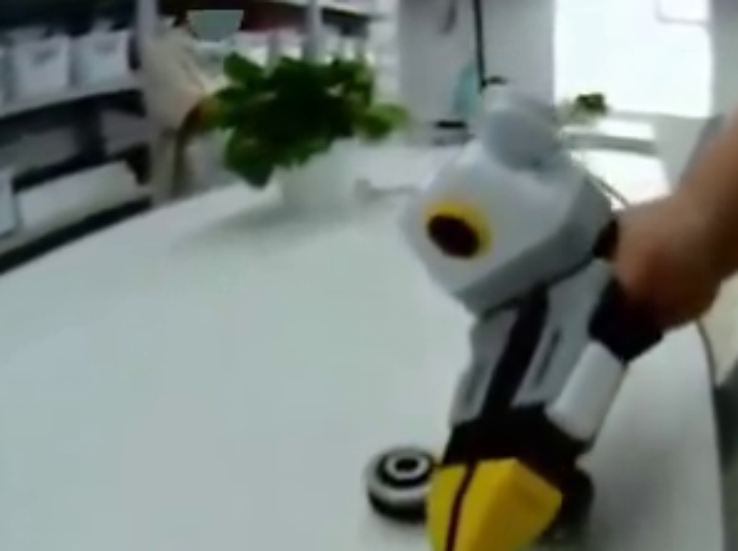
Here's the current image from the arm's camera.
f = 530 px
Let me know the depth of the point at (x=242, y=112). It's roughly 0.833 meters from the lens.
How far away from the viewer does the point at (x=485, y=197) sit? Estimated at 0.205 meters.
Which one is closer up, the point at (x=346, y=338) or the point at (x=687, y=410)? Pretty sure it's the point at (x=687, y=410).
Tell me how far it is between the point at (x=242, y=112) and the point at (x=701, y=83). About 4.658 meters, straight-line.
The point at (x=321, y=103) and the point at (x=687, y=410): distance? I get 0.710 meters.
